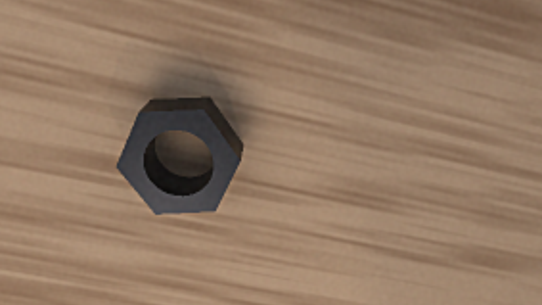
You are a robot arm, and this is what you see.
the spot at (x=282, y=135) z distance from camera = 0.226 m
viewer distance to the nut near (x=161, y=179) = 0.220 m
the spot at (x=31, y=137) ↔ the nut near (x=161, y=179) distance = 0.053 m
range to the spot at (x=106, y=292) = 0.248 m
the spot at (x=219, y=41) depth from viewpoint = 0.216 m
